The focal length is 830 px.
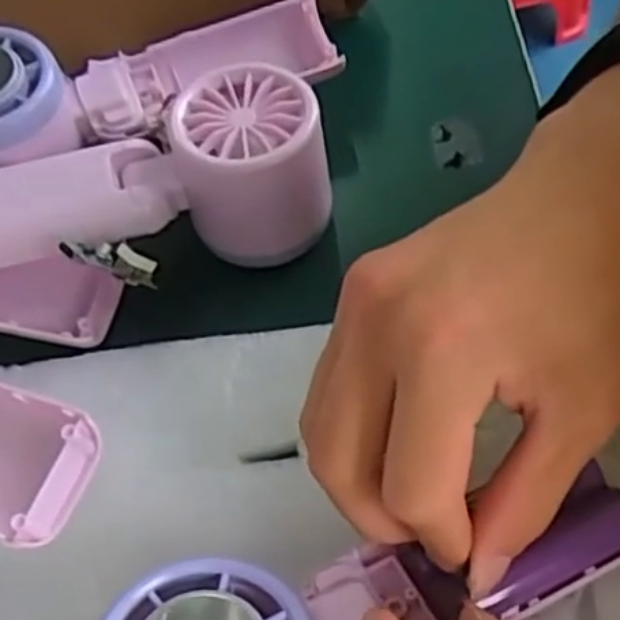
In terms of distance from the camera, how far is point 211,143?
30.7 centimetres

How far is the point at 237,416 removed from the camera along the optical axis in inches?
11.49

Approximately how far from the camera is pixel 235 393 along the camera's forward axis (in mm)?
296

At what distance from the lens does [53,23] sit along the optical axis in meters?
0.39

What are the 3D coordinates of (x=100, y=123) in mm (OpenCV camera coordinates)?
(-83, -73, 353)

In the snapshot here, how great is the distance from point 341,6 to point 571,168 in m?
0.23

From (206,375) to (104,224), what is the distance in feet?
0.22

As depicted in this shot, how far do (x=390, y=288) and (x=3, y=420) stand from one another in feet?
0.44

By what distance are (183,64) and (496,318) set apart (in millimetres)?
235

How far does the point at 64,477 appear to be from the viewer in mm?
237

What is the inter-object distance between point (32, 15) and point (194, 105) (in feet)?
0.37

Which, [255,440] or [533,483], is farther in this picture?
[255,440]

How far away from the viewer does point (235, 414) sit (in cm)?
29.2

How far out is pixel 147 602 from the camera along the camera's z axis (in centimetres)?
20.5

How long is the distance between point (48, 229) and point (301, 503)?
0.14 meters

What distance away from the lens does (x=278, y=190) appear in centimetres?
30.7

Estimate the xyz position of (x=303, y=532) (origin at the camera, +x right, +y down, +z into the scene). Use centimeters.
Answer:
(-0.2, 7.2, 26.5)

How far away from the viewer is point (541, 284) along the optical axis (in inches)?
7.69

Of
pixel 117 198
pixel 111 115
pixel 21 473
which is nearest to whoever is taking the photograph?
pixel 21 473

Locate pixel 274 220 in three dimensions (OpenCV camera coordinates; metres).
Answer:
(-0.013, -0.032, 0.317)

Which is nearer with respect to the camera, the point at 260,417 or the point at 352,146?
the point at 260,417

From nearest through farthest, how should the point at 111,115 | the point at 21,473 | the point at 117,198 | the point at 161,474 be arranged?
the point at 21,473, the point at 161,474, the point at 117,198, the point at 111,115

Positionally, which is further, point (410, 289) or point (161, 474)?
point (161, 474)
